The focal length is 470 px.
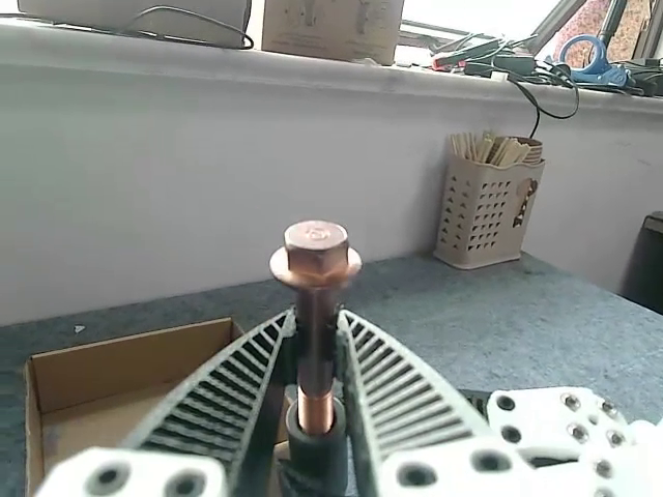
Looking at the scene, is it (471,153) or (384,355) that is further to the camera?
(471,153)

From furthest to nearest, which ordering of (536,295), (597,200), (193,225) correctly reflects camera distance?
(597,200) > (536,295) > (193,225)

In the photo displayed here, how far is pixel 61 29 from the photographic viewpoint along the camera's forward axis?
35.6 cm

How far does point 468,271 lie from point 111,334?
470 millimetres

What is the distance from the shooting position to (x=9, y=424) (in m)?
0.34

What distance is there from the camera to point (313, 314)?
117 mm

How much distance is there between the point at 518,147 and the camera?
2.058 feet

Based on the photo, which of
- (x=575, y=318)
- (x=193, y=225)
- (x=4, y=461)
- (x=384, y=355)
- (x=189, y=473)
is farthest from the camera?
(x=575, y=318)

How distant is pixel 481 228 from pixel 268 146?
32.7cm

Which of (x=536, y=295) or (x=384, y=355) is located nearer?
(x=384, y=355)

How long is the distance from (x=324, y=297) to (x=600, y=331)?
0.55m

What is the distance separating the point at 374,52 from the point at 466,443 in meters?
0.55

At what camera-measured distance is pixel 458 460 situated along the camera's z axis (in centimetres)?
7.5

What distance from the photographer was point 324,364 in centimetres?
12.4

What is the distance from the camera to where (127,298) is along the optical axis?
1.640ft

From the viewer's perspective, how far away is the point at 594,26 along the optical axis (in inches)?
41.85

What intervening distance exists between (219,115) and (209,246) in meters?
0.14

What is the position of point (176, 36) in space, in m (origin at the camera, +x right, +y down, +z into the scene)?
(-0.133, -0.182, 0.401)

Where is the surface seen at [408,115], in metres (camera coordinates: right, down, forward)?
(0.098, -0.171, 0.598)

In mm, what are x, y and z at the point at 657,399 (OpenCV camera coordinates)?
(312, 144, 447)

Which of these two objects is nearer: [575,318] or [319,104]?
[319,104]

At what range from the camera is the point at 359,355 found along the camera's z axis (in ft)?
0.36

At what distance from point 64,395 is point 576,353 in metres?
0.49
